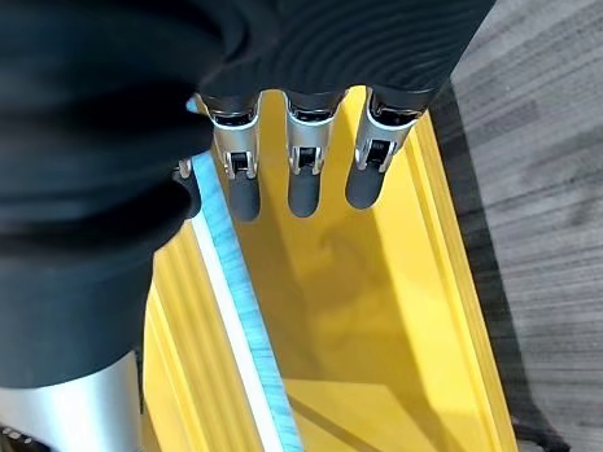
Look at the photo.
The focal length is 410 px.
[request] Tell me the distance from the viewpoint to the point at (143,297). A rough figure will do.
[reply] 7 cm
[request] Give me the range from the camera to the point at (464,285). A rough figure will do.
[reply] 49 cm
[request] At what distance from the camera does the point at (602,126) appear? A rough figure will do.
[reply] 51 cm
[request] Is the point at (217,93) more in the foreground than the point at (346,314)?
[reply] yes
